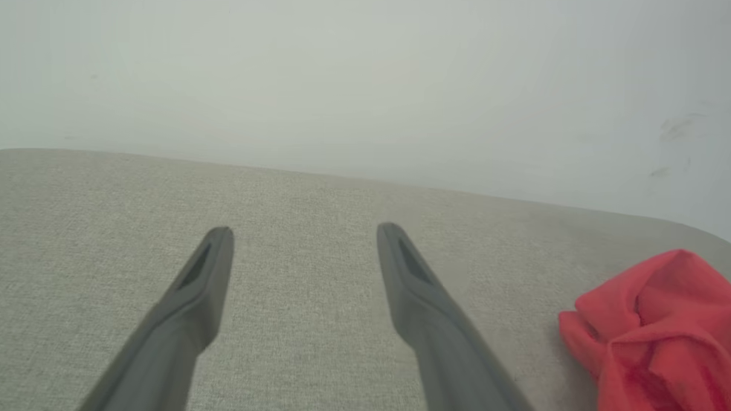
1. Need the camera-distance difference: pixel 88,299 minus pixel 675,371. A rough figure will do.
~0.03 m
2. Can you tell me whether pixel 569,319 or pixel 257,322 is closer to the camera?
pixel 257,322
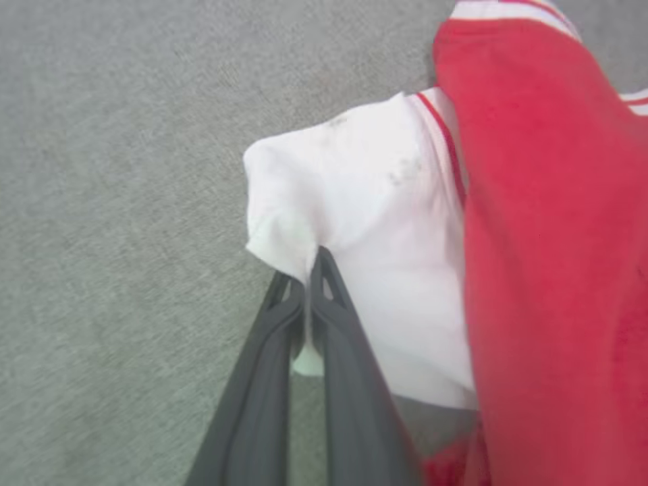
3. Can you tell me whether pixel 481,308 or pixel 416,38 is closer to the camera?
pixel 481,308
